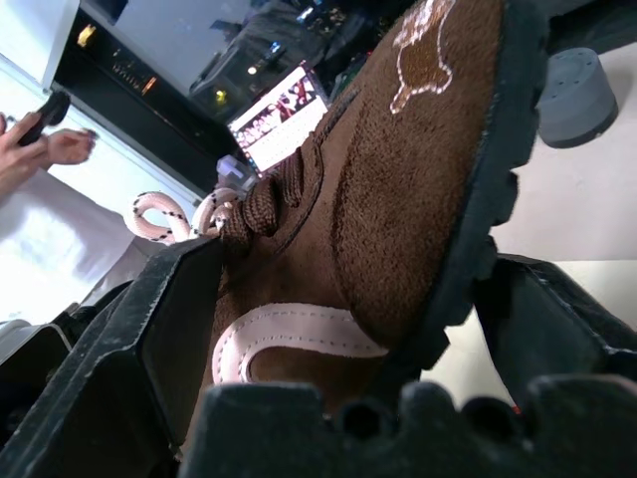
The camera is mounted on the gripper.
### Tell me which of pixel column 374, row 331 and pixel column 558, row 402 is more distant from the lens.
pixel column 374, row 331

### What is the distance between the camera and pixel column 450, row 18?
7.5 cm

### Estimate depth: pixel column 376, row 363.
8.3 cm

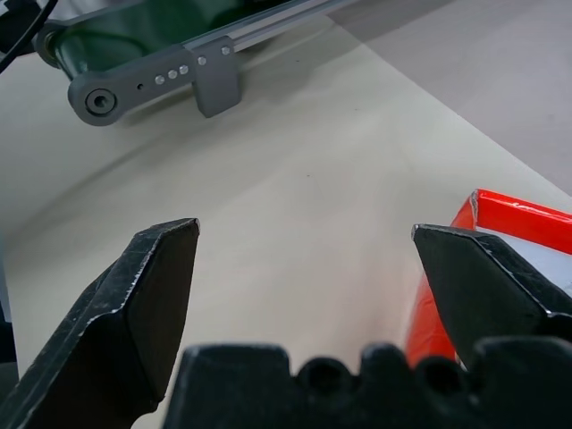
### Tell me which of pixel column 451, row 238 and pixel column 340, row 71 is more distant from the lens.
pixel column 340, row 71

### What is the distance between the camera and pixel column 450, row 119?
27.7 cm

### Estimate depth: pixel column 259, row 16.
27.4 cm

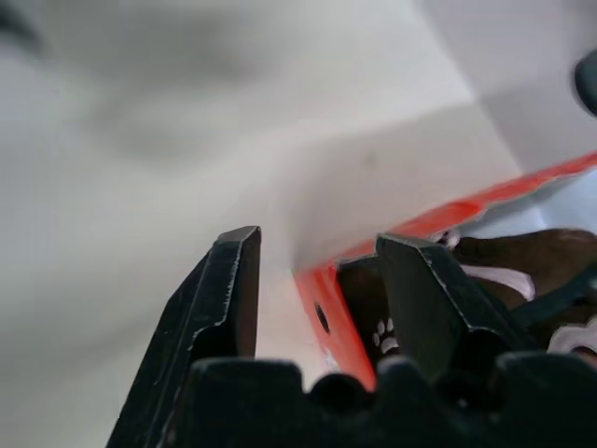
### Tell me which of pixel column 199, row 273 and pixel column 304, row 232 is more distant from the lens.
pixel column 304, row 232

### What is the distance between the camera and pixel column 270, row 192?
22.5 cm

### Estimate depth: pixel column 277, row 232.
22.2 cm

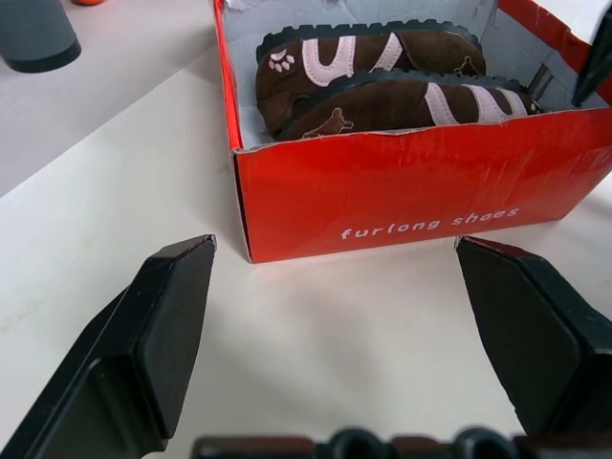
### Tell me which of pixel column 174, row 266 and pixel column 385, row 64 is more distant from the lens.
pixel column 385, row 64

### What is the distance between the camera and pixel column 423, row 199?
17.6 cm

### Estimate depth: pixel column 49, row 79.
31.0 cm

